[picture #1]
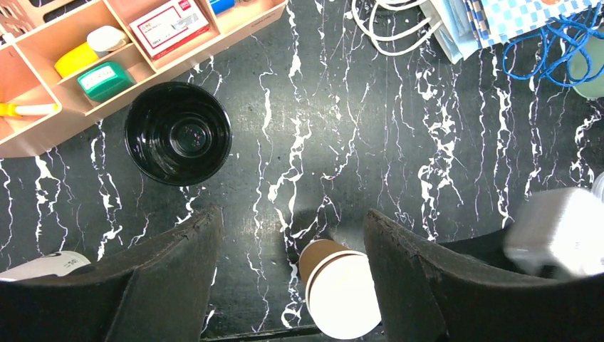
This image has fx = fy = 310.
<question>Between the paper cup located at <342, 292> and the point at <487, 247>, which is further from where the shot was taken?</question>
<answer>The paper cup located at <342, 292></answer>
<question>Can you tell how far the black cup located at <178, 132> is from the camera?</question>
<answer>Roughly 34.6 cm</answer>
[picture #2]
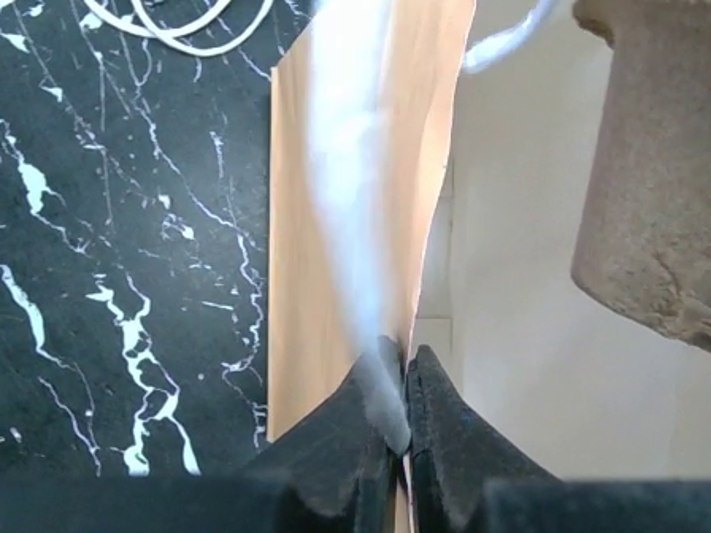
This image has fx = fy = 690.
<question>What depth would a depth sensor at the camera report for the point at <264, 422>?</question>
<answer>Roughly 40.0 cm</answer>
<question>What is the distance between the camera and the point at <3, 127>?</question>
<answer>Roughly 38.8 cm</answer>
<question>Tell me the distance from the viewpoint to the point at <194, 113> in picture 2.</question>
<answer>Roughly 40.5 cm</answer>
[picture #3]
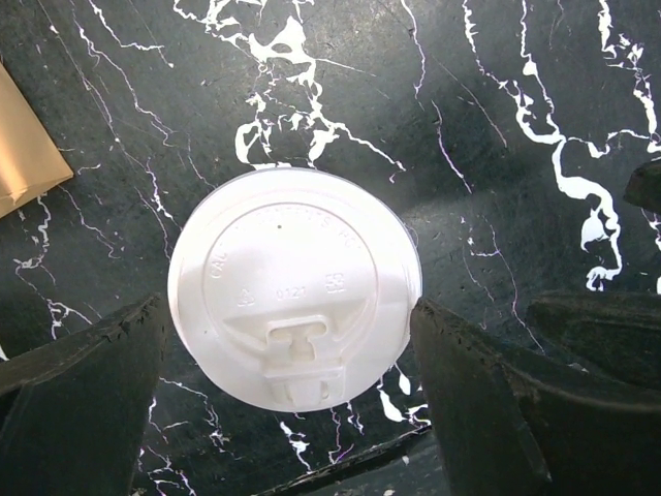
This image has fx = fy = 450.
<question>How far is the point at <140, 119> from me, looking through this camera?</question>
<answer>Roughly 22.4 cm</answer>
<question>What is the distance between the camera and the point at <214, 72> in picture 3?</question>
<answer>Roughly 22.2 cm</answer>
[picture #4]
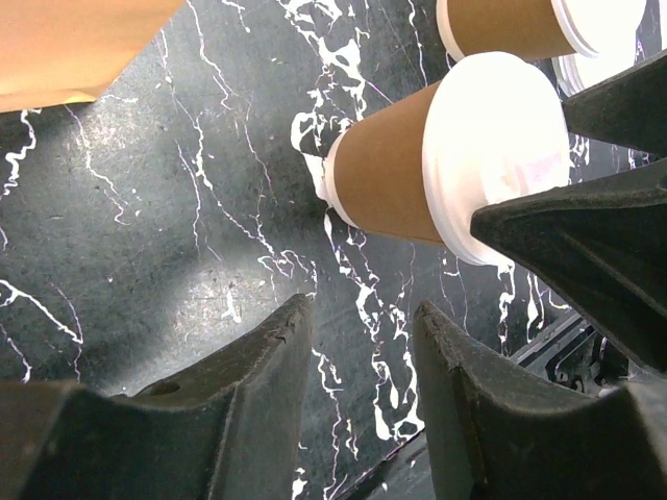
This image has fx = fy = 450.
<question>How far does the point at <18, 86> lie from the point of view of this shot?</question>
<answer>Roughly 12.7 cm</answer>
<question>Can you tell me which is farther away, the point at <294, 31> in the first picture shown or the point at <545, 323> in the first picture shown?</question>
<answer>The point at <294, 31> in the first picture shown</answer>
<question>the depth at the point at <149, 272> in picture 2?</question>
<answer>Roughly 39.5 cm</answer>
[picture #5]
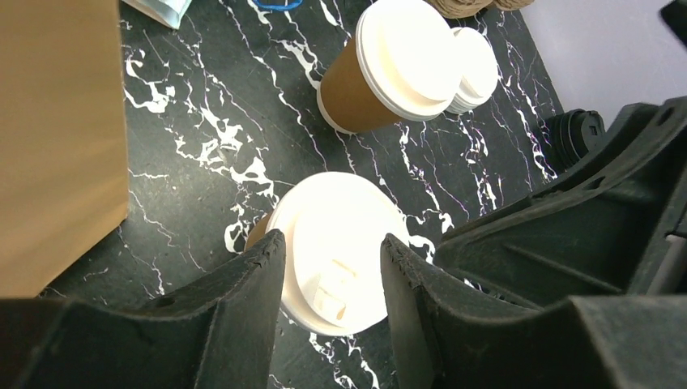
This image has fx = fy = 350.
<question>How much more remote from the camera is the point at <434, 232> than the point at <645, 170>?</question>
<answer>Roughly 23.0 cm</answer>
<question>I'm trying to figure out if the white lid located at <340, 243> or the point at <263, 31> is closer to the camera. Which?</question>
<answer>The white lid located at <340, 243></answer>
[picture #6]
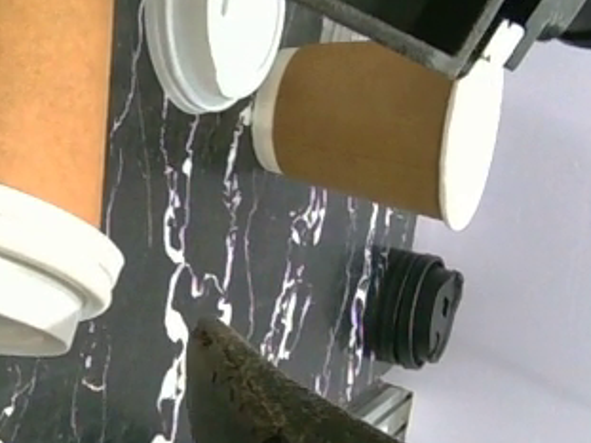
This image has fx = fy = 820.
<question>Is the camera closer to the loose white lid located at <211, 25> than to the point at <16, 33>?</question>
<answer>No</answer>
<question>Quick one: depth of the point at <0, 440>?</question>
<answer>Roughly 25.9 cm</answer>
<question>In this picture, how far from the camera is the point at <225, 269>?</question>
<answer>Roughly 39.7 cm</answer>
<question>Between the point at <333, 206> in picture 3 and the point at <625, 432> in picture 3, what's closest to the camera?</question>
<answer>The point at <625, 432> in picture 3</answer>
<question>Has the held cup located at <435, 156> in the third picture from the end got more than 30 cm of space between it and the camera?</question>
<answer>No</answer>
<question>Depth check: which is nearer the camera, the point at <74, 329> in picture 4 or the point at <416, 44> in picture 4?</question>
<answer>The point at <74, 329> in picture 4</answer>
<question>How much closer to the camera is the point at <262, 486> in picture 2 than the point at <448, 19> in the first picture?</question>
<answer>35.5 cm</answer>
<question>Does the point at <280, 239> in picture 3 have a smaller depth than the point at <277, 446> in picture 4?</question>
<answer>No</answer>
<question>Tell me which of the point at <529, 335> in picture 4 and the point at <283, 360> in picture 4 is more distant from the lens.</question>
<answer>The point at <529, 335> in picture 4</answer>
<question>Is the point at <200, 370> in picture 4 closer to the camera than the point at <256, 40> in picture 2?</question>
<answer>Yes</answer>
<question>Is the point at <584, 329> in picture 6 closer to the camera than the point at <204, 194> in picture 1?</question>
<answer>No</answer>
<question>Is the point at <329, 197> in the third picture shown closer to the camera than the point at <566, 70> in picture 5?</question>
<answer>Yes</answer>
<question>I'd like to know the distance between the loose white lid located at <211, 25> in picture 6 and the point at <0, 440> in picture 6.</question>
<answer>Roughly 16.5 cm</answer>
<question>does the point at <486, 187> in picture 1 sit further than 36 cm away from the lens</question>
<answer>Yes</answer>
